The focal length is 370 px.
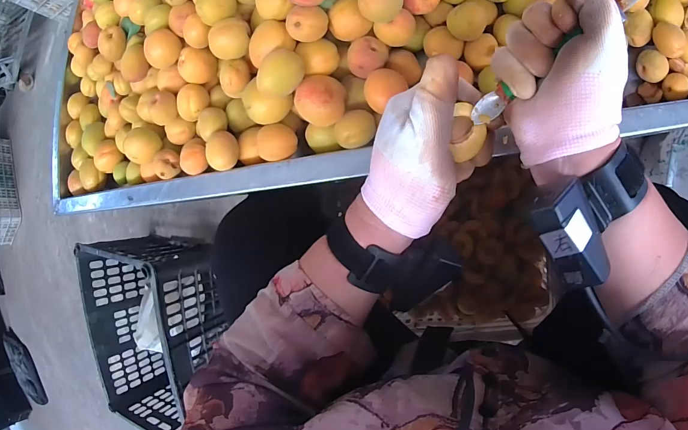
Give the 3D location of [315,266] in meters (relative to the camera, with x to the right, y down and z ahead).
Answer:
(-0.022, 0.039, 0.274)

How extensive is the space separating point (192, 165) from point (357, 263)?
23.0 centimetres

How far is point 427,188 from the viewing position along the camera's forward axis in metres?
0.226

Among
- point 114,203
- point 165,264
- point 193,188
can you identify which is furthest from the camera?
point 165,264

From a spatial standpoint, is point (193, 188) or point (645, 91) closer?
point (645, 91)

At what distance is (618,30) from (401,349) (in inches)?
14.11

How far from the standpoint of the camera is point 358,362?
305mm

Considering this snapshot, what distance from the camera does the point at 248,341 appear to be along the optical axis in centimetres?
28.2

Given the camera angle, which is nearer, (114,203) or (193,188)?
(193,188)

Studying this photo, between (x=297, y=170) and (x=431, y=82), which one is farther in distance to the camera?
(x=297, y=170)

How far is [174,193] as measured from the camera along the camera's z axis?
400 mm

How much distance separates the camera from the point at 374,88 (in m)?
0.312

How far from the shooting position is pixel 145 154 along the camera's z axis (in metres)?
0.395

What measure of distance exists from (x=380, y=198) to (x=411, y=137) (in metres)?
0.047

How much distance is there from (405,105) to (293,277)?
0.501 ft

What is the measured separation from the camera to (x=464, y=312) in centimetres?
53.1

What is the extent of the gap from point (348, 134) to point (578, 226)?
0.684 feet

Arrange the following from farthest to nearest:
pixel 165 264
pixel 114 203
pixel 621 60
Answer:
pixel 165 264
pixel 114 203
pixel 621 60

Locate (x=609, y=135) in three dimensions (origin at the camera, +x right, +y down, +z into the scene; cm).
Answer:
(15.3, -4.2, 17.1)

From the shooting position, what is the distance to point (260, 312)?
288 millimetres

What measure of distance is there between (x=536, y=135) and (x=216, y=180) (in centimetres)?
31.2

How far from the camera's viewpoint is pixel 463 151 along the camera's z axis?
234 mm

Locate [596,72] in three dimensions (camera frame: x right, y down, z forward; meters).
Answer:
(0.137, -0.075, 0.157)
